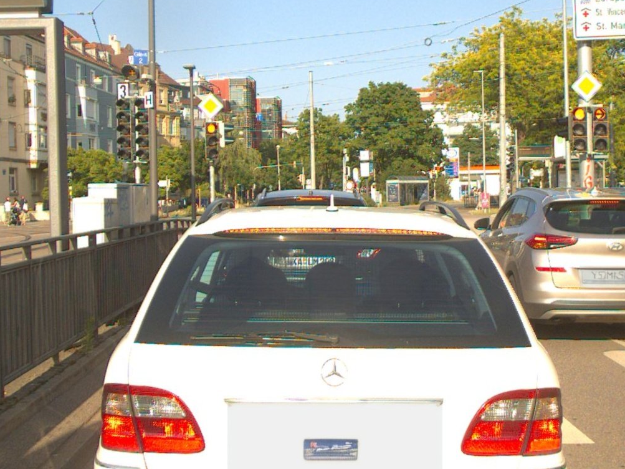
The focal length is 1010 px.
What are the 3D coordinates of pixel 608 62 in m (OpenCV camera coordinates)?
(15.11, -8.40, 50.80)

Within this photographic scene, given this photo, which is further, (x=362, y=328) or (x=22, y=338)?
(x=22, y=338)

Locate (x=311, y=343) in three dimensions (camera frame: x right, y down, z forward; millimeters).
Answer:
(-4, 343, 3320)

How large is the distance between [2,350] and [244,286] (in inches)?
134

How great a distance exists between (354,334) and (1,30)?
20.0 ft

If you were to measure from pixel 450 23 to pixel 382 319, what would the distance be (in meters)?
27.4

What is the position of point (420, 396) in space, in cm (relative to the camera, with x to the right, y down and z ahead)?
(35, 50, 329)

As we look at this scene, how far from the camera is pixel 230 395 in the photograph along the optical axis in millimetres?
3281

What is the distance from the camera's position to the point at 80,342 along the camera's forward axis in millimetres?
8508

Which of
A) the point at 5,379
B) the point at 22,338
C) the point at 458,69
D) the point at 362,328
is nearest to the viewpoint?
the point at 362,328

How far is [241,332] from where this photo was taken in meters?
3.33

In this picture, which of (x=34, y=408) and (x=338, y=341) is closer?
(x=338, y=341)

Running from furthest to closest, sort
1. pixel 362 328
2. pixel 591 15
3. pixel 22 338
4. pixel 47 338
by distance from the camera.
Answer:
pixel 591 15 → pixel 47 338 → pixel 22 338 → pixel 362 328

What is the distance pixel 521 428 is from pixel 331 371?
666 millimetres

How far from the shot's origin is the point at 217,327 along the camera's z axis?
340 centimetres

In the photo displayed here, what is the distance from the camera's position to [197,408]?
10.8 ft

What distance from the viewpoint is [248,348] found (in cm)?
330

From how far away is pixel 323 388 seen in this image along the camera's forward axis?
3.29m

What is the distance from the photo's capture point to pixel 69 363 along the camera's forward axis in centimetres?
804

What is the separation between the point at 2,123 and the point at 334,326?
77733mm

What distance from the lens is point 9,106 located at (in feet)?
257

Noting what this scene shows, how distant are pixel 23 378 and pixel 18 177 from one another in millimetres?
75637

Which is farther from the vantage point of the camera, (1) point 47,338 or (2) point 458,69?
(2) point 458,69
